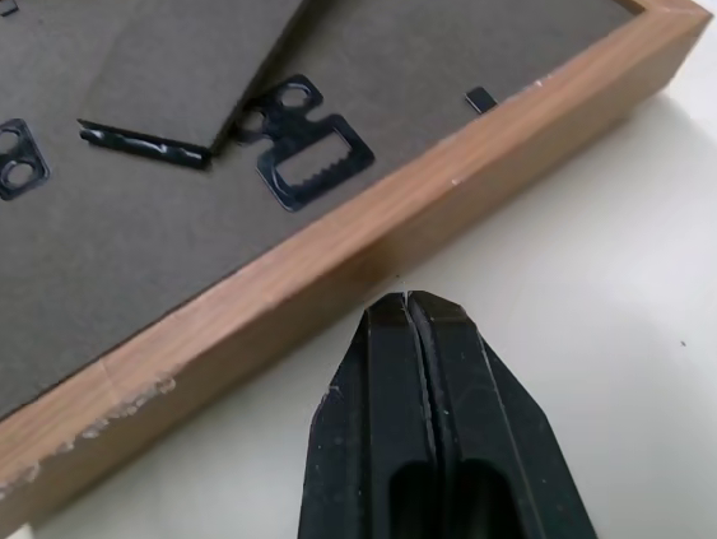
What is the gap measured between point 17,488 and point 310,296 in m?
0.055

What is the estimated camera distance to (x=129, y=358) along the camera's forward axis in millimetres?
84

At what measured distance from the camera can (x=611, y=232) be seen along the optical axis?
109mm

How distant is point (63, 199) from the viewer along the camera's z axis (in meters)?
0.099

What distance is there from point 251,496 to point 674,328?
3.48 inches

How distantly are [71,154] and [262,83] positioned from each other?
0.142 feet

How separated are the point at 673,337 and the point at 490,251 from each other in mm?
39

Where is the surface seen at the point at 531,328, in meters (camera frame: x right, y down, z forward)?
(0.035, 0.012, 0.102)

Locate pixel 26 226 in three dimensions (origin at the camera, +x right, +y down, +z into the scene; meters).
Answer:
(-0.065, -0.008, 0.097)

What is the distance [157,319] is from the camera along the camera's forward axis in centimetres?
9.0

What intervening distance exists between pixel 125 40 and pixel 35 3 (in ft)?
0.150

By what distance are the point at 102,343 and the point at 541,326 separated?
8.3 centimetres

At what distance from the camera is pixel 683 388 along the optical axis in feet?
0.311

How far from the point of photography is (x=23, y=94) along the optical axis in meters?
0.117

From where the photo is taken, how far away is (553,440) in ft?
0.205

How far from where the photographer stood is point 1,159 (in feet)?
0.349

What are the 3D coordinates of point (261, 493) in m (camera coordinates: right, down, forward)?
(-0.018, 0.041, 0.093)

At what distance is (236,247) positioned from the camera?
89 millimetres
